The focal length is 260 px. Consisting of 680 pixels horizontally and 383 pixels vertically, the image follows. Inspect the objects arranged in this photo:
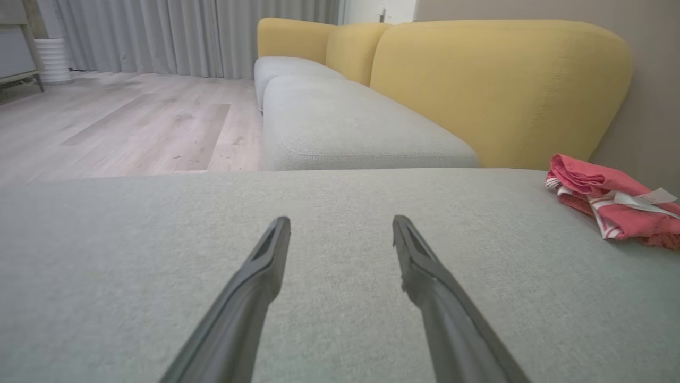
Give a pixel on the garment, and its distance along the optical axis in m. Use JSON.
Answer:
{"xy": [610, 207], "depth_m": 0.313}

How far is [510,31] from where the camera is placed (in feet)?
2.239

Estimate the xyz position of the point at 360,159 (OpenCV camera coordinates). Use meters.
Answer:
(0.047, -0.095, 0.581)

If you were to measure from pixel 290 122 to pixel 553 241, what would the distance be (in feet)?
1.977

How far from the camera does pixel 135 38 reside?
8.865 feet

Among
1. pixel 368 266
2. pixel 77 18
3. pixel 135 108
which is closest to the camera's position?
pixel 368 266

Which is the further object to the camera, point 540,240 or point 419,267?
point 540,240

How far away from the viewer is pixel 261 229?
0.253 metres

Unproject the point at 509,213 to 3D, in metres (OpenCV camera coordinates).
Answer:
(0.219, 0.014, 0.331)

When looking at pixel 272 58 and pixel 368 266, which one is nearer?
pixel 368 266

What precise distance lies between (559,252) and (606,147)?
704mm

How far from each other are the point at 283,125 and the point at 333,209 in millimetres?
462

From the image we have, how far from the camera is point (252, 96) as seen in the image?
2403 mm

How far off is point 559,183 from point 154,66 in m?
3.803

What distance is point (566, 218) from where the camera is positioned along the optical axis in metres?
0.340

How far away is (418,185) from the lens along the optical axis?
1.230 ft

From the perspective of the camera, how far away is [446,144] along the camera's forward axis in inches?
26.62

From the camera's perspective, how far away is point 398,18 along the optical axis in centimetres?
175.7
